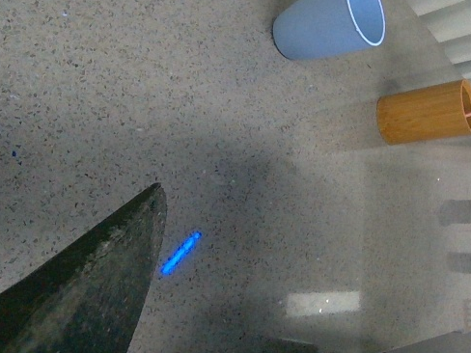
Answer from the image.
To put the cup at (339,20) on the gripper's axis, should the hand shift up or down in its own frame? down
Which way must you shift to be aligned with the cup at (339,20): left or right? right
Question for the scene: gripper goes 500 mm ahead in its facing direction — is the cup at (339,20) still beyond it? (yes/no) no
